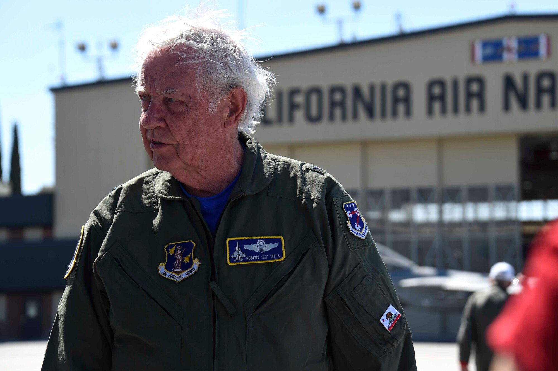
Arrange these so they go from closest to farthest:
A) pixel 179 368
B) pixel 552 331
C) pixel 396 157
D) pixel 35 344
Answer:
pixel 552 331
pixel 179 368
pixel 35 344
pixel 396 157

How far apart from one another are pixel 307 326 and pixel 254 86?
1.00 m

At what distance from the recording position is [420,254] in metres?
22.9

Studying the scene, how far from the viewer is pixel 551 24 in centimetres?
2161

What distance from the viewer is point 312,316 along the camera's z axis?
7.53ft

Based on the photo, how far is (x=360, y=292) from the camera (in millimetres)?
2369

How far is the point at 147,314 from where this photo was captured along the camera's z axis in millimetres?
2246

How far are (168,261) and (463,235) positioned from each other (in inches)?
842

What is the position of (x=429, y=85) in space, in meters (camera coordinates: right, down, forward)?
(5.44, -3.62, 22.61)

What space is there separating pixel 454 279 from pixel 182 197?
626 inches

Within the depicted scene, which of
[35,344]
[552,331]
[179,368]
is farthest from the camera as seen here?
[35,344]

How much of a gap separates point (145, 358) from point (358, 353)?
0.78 meters

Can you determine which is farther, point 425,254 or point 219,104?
point 425,254

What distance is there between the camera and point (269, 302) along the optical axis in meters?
2.25

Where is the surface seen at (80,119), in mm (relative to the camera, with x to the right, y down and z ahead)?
(-8454, -2816, 26594)

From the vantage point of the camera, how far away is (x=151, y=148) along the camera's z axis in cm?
241

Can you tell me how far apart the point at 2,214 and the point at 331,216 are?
86.5ft

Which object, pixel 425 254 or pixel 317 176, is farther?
pixel 425 254

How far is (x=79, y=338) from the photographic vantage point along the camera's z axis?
2352 millimetres

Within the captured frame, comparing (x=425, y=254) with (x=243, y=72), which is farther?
(x=425, y=254)

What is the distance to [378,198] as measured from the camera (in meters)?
23.6

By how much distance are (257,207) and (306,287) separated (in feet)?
1.21

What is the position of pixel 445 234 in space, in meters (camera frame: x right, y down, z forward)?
(6.05, 1.80, 22.70)
